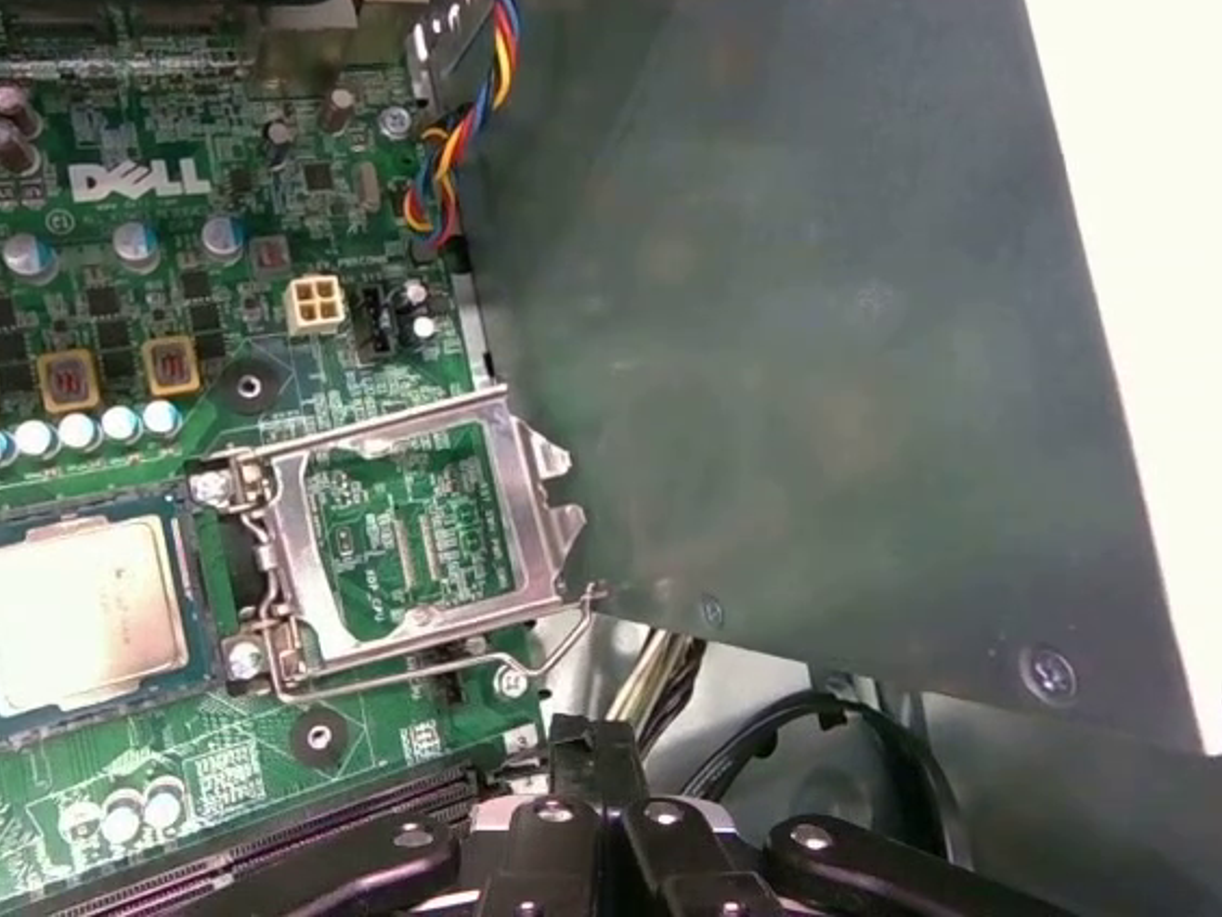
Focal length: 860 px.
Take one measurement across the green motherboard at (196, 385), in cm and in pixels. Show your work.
Real span ≈ 16.8 cm
Edge pixels: (196, 35), (196, 844)
Span in the image = 844 - 35 = 809 px
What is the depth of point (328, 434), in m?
0.172
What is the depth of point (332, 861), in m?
0.093
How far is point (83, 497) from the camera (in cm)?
16.5
